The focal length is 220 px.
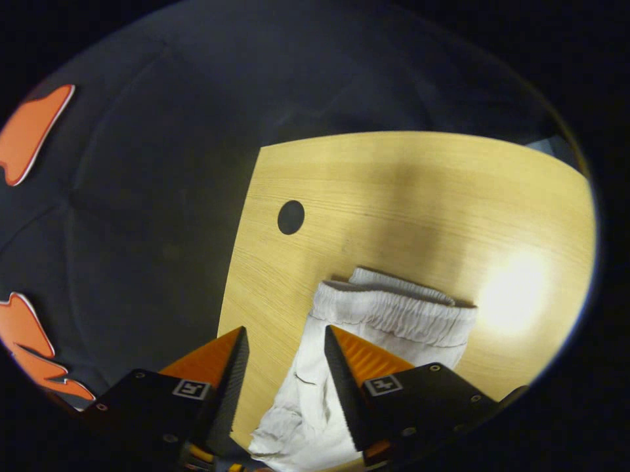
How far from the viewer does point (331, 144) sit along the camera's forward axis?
1.127ft

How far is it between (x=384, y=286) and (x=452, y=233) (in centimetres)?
10.5

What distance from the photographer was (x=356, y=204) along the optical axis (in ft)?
0.94

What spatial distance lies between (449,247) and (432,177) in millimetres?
99

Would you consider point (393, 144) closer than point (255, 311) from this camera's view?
Yes

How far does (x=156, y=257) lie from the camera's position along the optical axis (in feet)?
0.91

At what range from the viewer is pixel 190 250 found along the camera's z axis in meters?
0.34

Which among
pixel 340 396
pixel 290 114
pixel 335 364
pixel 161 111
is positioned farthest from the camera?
pixel 290 114

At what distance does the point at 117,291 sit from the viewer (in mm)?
220

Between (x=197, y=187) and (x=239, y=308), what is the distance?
28.1 cm

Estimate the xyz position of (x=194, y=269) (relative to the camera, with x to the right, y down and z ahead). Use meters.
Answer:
(-0.229, 0.073, 0.351)

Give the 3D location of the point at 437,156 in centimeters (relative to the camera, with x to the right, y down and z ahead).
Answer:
(16.6, -11.7, 22.5)

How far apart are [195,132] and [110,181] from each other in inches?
6.96

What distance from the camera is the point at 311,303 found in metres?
0.29

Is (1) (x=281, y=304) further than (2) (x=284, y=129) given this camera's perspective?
No

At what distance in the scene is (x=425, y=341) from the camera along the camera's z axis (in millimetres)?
173

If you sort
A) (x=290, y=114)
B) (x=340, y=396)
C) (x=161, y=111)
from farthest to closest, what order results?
(x=290, y=114), (x=161, y=111), (x=340, y=396)

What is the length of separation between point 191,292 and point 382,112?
2.177ft

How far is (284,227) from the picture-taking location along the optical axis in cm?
35.9

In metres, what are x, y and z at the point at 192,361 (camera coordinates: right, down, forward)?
(-0.065, 0.081, 0.083)

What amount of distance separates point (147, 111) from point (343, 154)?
13.45 inches

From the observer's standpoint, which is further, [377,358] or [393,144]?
[393,144]

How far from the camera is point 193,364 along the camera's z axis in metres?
0.08
